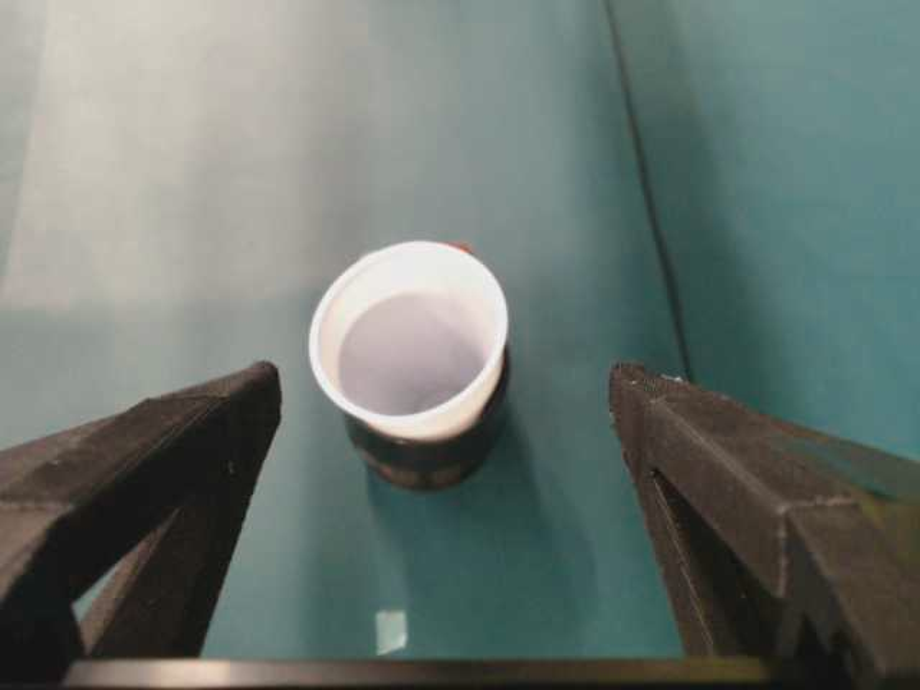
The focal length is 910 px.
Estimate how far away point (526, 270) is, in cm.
46.4
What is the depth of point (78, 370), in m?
0.433
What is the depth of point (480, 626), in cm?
38.1
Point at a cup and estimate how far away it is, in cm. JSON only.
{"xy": [410, 324], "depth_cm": 39.1}
